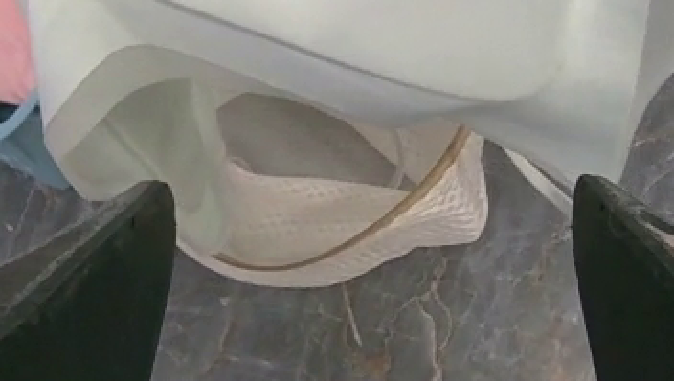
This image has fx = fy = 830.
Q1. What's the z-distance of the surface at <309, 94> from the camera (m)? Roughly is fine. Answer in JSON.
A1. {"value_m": 0.18}

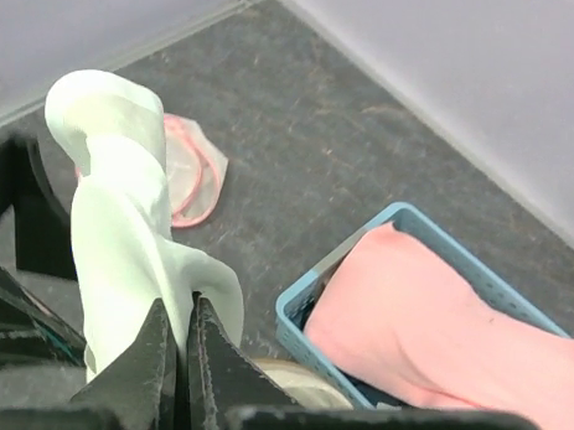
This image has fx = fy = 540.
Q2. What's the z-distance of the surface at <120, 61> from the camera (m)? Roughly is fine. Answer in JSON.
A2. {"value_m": 0.81}

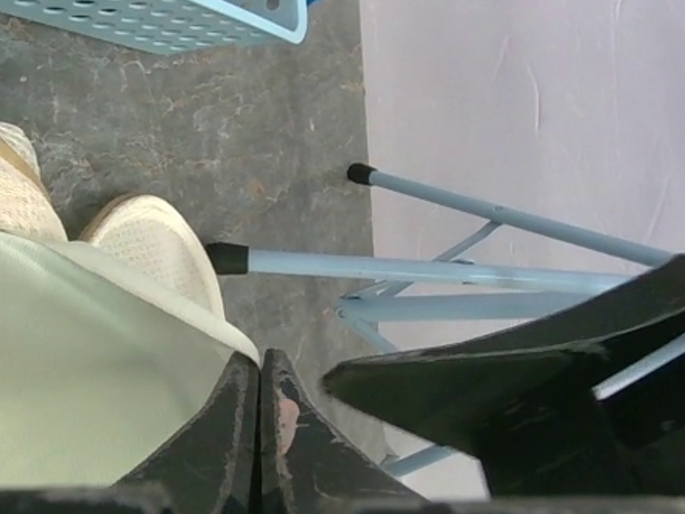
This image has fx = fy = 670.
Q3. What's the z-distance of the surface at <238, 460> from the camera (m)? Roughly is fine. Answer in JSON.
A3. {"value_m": 0.09}

